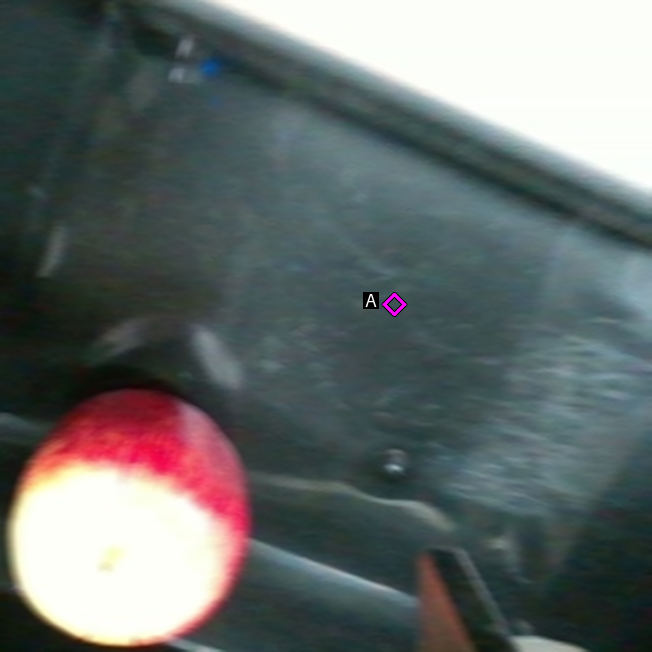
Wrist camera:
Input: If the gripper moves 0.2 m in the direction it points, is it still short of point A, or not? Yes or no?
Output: no
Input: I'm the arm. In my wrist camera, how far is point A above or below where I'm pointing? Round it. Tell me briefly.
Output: Should be 0.05 m up.
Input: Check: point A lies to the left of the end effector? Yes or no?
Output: no
